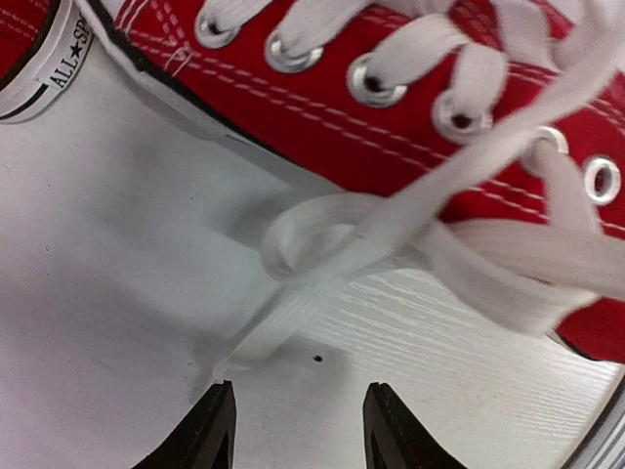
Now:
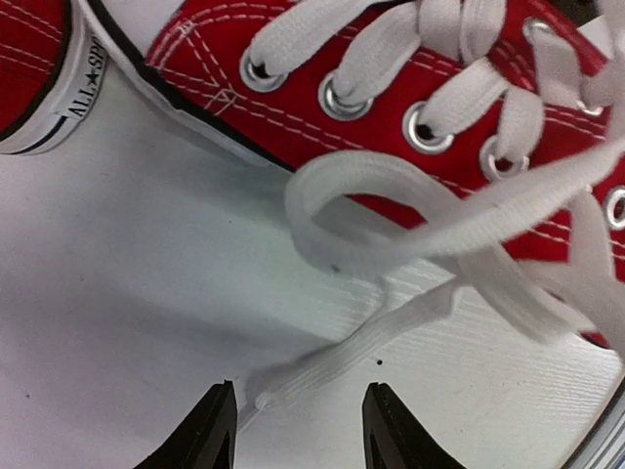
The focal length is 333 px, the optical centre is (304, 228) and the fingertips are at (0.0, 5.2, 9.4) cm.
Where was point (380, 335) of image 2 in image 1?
[342, 330]
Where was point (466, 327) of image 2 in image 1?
[436, 329]
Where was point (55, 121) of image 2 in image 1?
[36, 88]
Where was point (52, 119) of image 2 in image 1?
[33, 86]
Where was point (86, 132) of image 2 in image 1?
[66, 103]
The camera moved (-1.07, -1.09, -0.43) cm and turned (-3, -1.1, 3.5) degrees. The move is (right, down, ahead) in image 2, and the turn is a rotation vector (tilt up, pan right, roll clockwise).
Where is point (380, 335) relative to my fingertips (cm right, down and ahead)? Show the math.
In image 1: (342, 330)
Lens distortion: too large to triangulate
Estimated depth ≈ 11.5 cm
Right of the camera ≈ 2.8 cm
Down from the camera ≈ 3.9 cm
From the fingertips = (right, down, depth) - fingertips = (2.8, 3.9, 11.5) - (0.0, 5.2, 9.4) = (2.8, -1.3, 2.1) cm
Between the fingers? no
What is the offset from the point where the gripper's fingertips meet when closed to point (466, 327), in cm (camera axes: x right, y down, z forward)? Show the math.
In image 1: (436, 329)
Lens distortion: too large to triangulate
Estimated depth ≈ 11.6 cm
Right of the camera ≈ 6.4 cm
Down from the camera ≈ 3.9 cm
From the fingertips = (right, down, depth) - fingertips = (6.4, 3.9, 11.6) - (0.0, 5.2, 9.4) = (6.4, -1.3, 2.2) cm
Between the fingers? no
